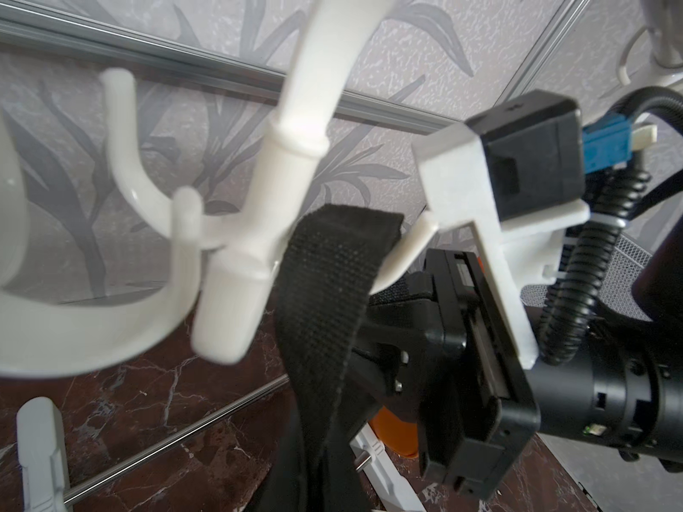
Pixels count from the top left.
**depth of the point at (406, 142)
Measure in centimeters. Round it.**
Maybe 65 centimeters.

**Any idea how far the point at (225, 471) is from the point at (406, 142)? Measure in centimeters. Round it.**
Around 66 centimeters, point to point.

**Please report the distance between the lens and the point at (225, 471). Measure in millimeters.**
It's 388 millimeters away.

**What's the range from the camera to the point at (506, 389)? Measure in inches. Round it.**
Around 4 inches.

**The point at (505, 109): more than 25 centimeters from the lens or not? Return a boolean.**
False

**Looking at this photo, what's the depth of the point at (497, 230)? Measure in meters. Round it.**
Around 0.10 meters.

